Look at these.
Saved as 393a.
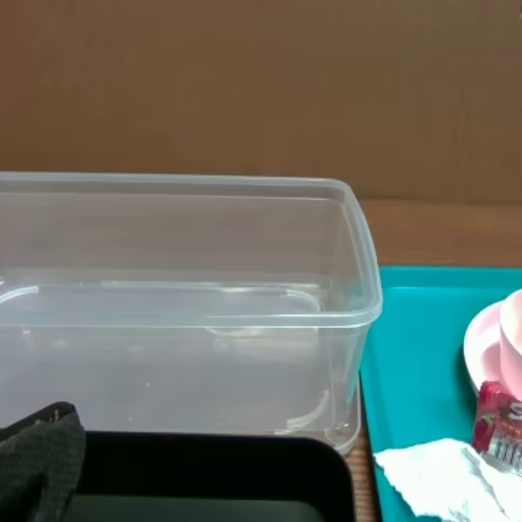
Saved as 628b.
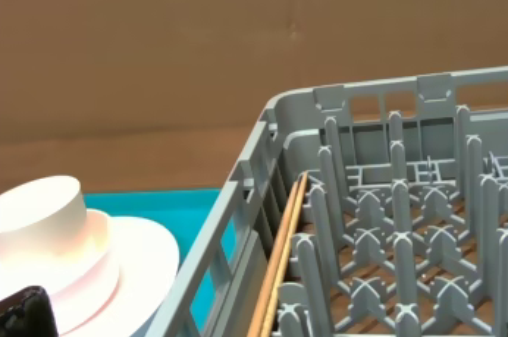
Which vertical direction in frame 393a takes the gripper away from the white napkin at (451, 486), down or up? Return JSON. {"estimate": "up"}
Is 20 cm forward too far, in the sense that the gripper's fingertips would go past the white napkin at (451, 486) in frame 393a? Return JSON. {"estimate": true}
